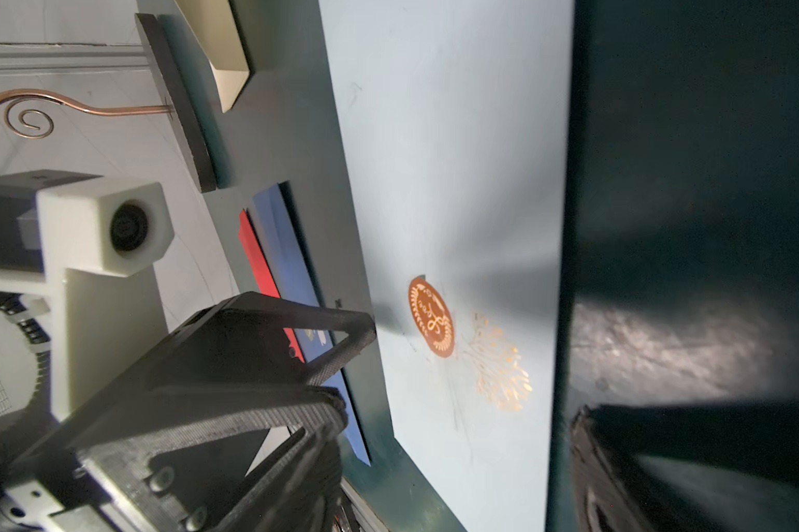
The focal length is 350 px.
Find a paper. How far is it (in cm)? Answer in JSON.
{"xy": [448, 21], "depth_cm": 9.0}
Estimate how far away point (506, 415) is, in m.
0.117
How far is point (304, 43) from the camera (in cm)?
15.5
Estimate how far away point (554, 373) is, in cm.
9.5
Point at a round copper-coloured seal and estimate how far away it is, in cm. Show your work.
Location: (427, 306)
Edge pixels: (413, 279), (450, 354)
Span in pixels = √((450 - 413)² + (354 - 279)²) = 84 px
Physical span ≈ 3.1 cm
Distance = focal length × physical span / span in pixels = 350 × 3.1 / 84 = 12.9 cm
